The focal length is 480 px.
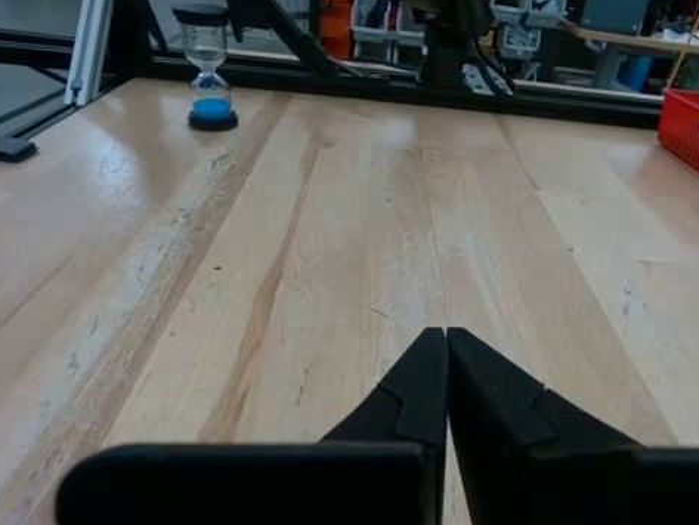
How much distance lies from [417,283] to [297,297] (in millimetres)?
69

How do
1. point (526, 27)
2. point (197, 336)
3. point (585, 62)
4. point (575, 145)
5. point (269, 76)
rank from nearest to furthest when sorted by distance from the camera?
1. point (197, 336)
2. point (575, 145)
3. point (269, 76)
4. point (526, 27)
5. point (585, 62)

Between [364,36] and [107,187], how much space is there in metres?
1.80

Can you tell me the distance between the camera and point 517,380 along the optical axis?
2.96 inches

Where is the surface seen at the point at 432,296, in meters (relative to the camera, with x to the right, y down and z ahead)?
(0.047, 0.019, 0.268)

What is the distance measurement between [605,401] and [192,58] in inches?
16.16

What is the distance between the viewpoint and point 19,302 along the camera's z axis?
251 millimetres

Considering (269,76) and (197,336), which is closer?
(197,336)

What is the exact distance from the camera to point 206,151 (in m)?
0.41

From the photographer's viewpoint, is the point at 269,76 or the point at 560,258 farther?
the point at 269,76

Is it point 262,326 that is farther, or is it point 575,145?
point 575,145

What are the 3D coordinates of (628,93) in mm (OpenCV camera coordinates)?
(369, -223, 599)

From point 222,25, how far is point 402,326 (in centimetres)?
31.6

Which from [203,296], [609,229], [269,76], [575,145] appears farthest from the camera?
[269,76]

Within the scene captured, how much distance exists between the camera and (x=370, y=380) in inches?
8.55

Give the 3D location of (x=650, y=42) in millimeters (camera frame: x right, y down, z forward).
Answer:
(1116, -818, 1668)

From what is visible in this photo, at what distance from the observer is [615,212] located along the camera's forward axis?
36.8 centimetres

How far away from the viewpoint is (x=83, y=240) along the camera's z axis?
297 millimetres

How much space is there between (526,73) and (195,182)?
6.166ft

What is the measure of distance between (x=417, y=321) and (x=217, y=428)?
0.11 m

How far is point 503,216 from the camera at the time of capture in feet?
1.15

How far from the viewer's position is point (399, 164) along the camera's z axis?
41.6 cm

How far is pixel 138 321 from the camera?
0.24 meters
